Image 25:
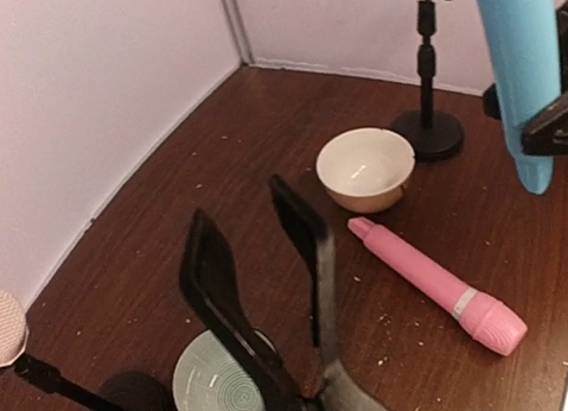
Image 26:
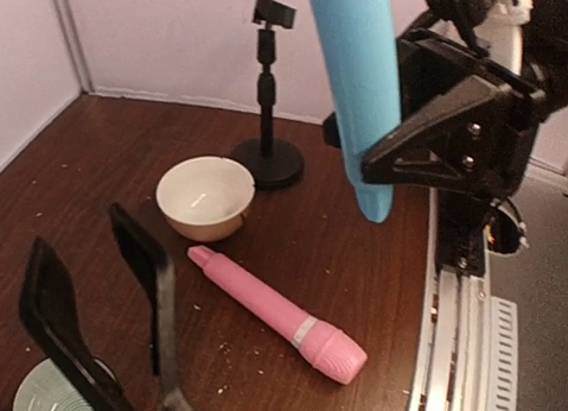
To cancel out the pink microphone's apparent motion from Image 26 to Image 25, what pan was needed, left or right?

Right.

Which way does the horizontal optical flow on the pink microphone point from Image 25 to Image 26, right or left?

Left.

